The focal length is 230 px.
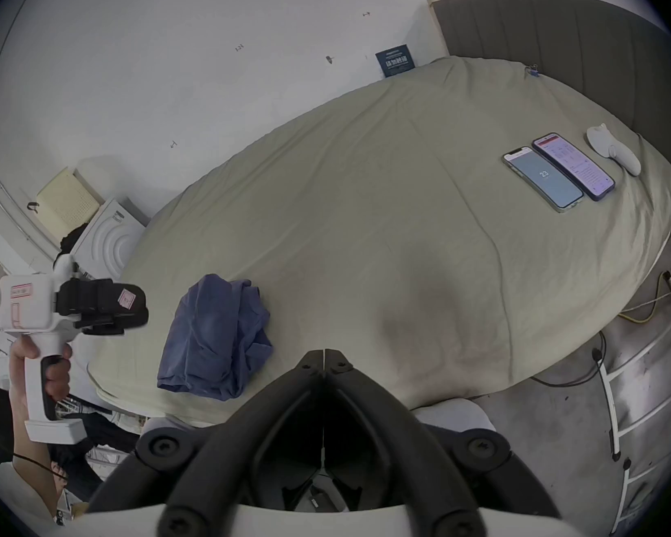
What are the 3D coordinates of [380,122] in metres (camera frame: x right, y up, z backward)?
(0.121, 0.375, -0.512)

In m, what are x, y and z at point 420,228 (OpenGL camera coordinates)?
(0.118, 0.054, -0.302)

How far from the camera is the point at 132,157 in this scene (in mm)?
985

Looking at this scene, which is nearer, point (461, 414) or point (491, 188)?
point (461, 414)

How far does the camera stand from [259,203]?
529 mm

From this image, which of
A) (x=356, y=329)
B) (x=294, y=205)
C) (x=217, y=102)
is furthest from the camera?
(x=217, y=102)

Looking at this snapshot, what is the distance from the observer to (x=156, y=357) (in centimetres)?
39.3

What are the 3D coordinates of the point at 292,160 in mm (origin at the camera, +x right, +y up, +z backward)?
(-119, 303, -593)

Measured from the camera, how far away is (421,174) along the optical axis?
358mm

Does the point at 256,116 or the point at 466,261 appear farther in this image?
the point at 256,116

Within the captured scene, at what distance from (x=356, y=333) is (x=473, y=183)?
28.3 cm

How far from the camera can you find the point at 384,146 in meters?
0.444

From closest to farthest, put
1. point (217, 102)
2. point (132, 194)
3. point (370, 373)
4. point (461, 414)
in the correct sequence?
point (461, 414) → point (370, 373) → point (217, 102) → point (132, 194)

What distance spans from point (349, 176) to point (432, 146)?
0.586ft

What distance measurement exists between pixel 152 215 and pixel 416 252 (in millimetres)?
1880

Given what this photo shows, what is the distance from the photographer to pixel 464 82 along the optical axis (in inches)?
18.24

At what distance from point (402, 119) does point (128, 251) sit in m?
1.655

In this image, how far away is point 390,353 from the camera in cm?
23.6

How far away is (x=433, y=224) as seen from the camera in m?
0.297

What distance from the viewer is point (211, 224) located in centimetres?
60.1

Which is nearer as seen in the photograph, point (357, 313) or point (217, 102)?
point (357, 313)

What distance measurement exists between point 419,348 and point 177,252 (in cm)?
72.7

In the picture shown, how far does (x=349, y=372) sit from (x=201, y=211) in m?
0.827
